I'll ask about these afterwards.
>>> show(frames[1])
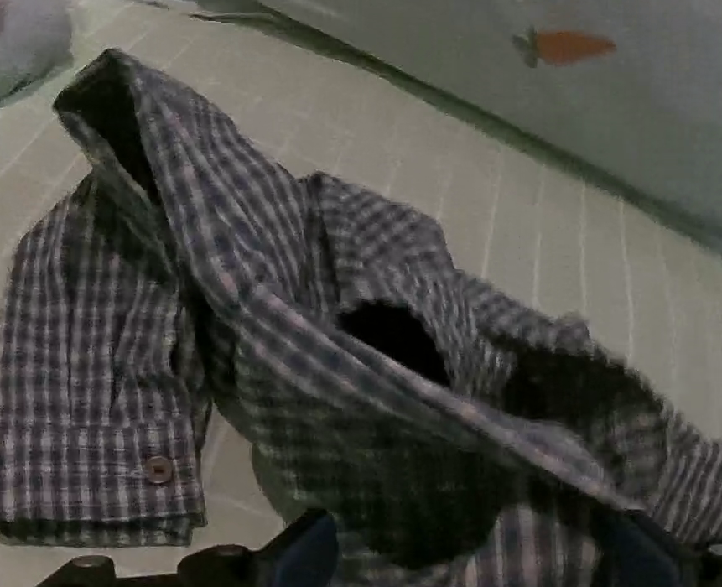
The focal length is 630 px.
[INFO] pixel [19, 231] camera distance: 311mm
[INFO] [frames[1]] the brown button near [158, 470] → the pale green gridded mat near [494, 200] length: 301mm
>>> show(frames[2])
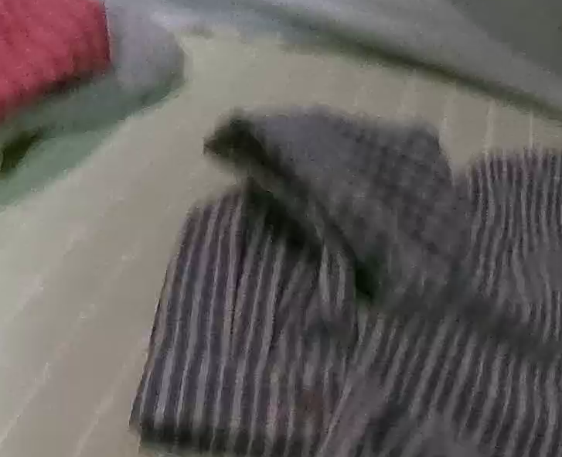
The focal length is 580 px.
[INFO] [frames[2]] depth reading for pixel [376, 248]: 292mm
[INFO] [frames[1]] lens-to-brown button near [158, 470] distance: 248mm
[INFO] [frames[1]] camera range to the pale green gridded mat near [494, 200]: 442mm
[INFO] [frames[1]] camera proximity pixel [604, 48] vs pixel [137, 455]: pixel [137, 455]
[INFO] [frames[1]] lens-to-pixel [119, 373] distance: 275mm
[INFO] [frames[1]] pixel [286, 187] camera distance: 301mm
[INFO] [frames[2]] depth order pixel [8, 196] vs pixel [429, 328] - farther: pixel [8, 196]
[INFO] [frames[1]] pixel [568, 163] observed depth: 510mm
